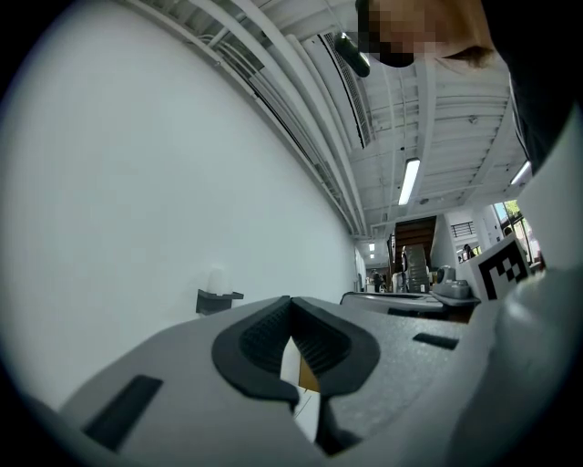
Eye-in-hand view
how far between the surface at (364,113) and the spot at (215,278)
6.2 ft
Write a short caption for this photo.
Wrist-camera view of a white-walled workspace
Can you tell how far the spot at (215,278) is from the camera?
1.7 ft
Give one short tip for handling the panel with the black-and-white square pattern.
Hold it by its edges so the printed pattern stays clean and visible.
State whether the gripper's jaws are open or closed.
Closed, or nearly so
